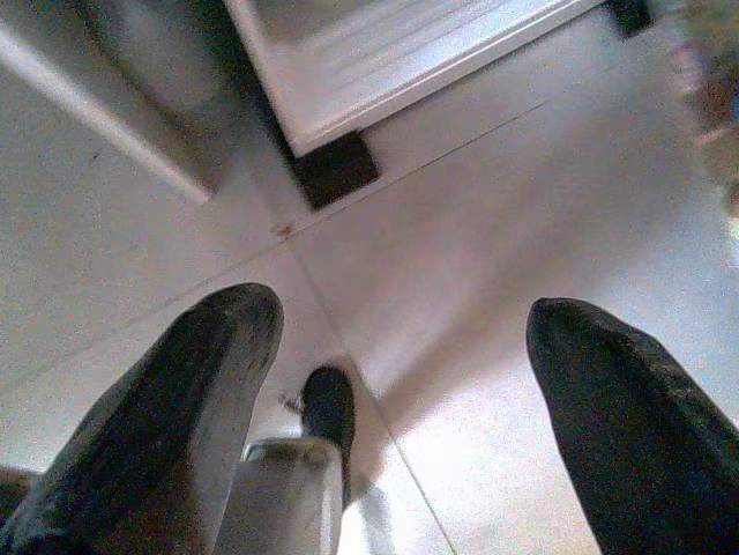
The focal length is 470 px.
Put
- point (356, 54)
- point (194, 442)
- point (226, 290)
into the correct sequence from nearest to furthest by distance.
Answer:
point (194, 442), point (226, 290), point (356, 54)

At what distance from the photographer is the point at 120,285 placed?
0.655 metres

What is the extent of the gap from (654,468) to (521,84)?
679 mm

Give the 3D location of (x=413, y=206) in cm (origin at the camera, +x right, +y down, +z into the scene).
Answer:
(6.2, -9.0, 64.8)

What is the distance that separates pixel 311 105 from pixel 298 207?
5.48 inches

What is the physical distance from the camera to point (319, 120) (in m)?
0.590

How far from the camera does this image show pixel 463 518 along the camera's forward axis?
614 millimetres

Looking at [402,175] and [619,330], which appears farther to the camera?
[402,175]

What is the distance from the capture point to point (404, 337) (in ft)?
2.086

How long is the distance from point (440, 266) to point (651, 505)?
58.0cm

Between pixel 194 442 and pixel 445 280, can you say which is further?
pixel 445 280

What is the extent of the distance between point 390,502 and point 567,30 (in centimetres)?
69.5

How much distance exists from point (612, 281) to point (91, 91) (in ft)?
2.075

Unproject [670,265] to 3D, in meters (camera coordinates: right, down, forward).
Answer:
(0.408, -0.008, 0.629)

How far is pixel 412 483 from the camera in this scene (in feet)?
2.037

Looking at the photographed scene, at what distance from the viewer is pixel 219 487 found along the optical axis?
0.234 ft

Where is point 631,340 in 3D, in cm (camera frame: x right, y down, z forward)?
(4.2, 1.1, 7.4)

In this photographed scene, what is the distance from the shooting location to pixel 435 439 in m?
0.625

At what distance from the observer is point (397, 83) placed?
0.596 meters

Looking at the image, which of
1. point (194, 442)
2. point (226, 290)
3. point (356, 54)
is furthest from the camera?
point (356, 54)

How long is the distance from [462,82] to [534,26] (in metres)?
0.129

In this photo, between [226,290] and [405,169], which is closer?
[226,290]

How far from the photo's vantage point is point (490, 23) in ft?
1.970
